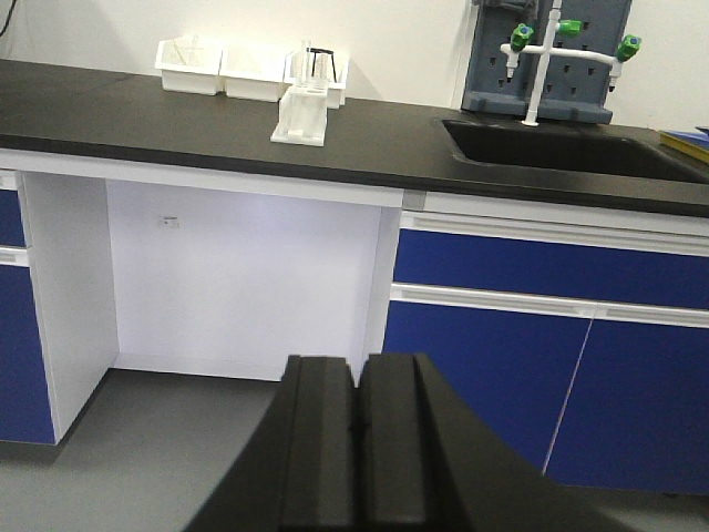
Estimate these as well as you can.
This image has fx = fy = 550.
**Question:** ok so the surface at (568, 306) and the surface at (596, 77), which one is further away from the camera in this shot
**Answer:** the surface at (596, 77)

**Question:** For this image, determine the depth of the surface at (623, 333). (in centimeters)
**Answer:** 106 centimetres

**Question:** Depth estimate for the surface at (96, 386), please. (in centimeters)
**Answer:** 145 centimetres

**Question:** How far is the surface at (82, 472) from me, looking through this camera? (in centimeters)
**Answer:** 119 centimetres

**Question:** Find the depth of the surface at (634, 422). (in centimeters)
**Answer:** 114 centimetres

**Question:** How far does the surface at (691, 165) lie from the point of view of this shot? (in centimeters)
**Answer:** 119 centimetres

